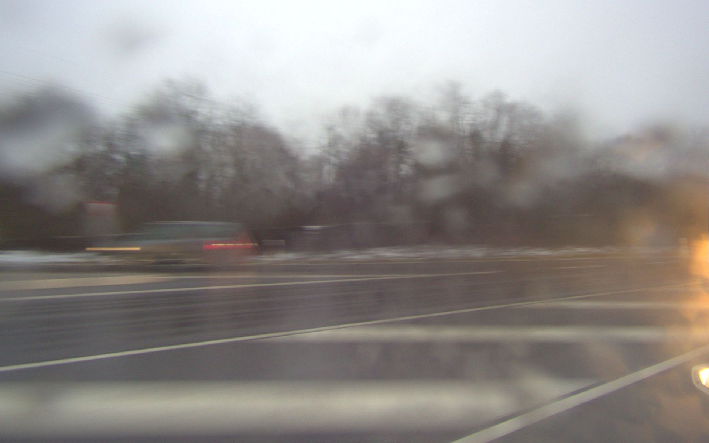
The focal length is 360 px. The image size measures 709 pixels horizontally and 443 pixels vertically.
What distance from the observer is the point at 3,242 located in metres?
21.6

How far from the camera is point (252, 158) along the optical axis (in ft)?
67.1

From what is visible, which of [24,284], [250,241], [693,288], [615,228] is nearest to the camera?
[24,284]

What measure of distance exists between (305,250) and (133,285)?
39.5 ft

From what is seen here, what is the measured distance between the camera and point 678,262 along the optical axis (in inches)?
890

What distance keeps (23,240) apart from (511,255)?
93.2 ft

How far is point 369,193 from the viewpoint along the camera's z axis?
2242cm

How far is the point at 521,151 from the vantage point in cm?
2503

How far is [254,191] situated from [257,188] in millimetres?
262

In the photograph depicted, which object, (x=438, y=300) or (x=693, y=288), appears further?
(x=438, y=300)

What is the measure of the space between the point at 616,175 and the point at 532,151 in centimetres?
871

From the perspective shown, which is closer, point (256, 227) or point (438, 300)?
point (256, 227)

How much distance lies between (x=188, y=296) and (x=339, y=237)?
540 inches

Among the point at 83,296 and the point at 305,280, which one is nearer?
the point at 83,296

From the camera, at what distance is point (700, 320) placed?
20.0 ft

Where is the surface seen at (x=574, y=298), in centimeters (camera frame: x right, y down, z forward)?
(448, 146, 749)

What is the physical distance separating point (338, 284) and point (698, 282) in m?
9.75

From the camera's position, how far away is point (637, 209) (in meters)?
29.5

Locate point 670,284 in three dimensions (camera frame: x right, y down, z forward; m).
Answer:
(8.51, 1.57, 9.86)

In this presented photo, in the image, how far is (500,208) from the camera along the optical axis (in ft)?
81.1

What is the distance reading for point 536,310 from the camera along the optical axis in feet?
22.6

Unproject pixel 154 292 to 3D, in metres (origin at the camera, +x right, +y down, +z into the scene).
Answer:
(-4.34, 1.40, 7.77)

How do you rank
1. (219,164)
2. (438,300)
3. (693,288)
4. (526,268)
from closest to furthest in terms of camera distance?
(693,288) → (219,164) → (438,300) → (526,268)
